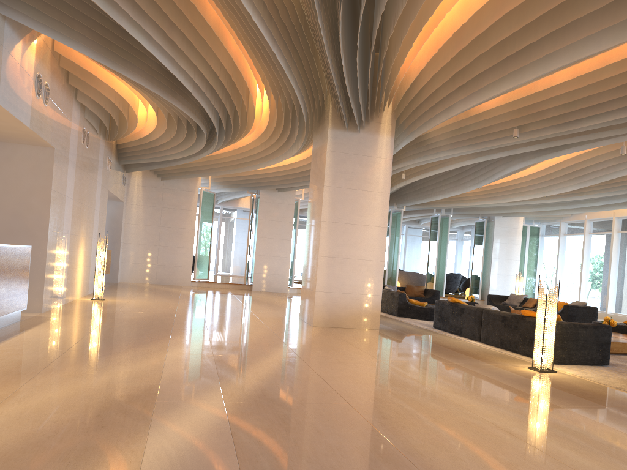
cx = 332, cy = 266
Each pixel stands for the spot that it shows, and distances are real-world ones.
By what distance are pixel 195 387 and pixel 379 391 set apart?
1.63 m

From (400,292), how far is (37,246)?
7820 millimetres

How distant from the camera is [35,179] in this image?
8461mm

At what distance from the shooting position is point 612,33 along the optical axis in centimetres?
539

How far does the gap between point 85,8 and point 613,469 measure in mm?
7004

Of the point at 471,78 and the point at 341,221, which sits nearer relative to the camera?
the point at 471,78

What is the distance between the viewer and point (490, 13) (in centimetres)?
589

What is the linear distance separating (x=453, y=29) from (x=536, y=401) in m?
4.25

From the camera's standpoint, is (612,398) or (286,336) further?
(286,336)

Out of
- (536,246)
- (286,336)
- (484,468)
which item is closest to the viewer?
(484,468)

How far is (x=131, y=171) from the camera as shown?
16.8 m

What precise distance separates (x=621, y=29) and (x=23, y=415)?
6088 mm

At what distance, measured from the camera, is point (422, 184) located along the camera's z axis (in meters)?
17.5

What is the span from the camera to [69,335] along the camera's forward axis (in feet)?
21.8

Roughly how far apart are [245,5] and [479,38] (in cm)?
293

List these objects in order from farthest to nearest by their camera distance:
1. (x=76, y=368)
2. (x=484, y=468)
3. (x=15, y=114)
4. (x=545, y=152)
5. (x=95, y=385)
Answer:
(x=545, y=152) > (x=15, y=114) > (x=76, y=368) > (x=95, y=385) > (x=484, y=468)

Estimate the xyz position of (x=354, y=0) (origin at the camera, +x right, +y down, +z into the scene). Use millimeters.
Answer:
(306, -3622, 7388)

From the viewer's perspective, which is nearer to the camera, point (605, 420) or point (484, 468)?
point (484, 468)

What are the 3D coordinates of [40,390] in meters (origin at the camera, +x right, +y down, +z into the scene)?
(-2.20, 0.93, 4.09)

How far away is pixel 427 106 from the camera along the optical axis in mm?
8534

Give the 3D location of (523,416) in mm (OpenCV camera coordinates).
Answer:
(1563, 1230, 4446)

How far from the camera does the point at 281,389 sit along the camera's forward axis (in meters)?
4.72

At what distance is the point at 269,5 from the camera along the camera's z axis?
5.56 meters
